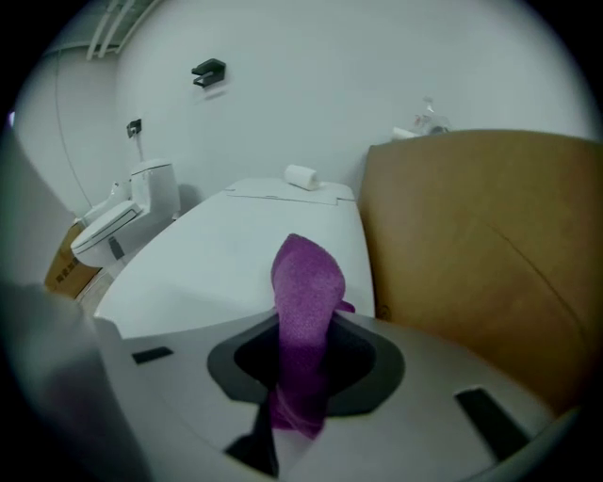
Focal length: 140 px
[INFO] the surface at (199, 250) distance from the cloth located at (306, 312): 20 centimeters
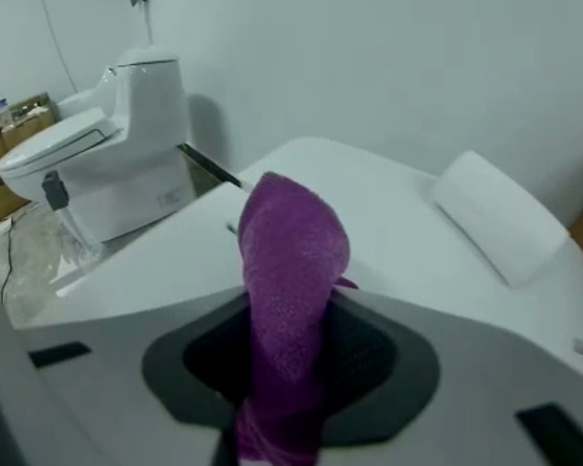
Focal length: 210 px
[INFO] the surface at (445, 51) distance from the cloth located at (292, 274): 39 centimeters
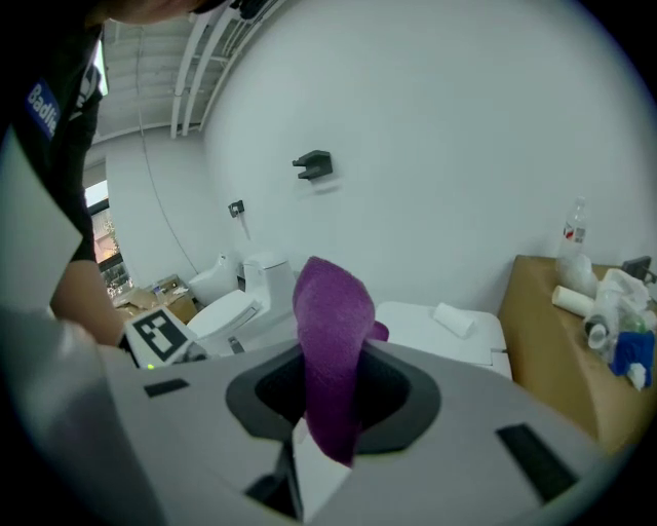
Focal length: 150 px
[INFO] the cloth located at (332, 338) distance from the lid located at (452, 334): 44 centimeters
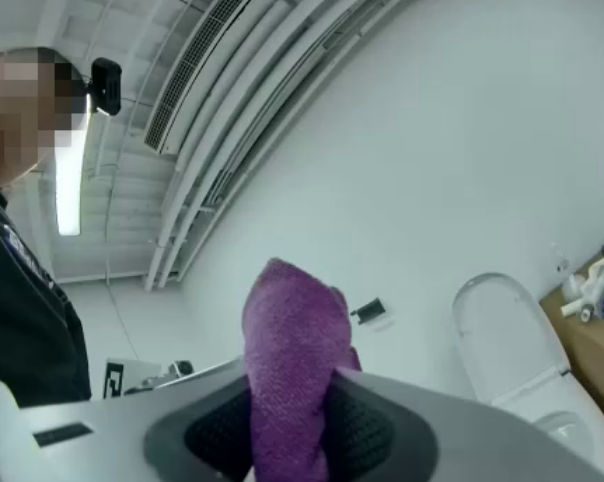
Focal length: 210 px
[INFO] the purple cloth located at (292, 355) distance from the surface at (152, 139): 175 centimeters
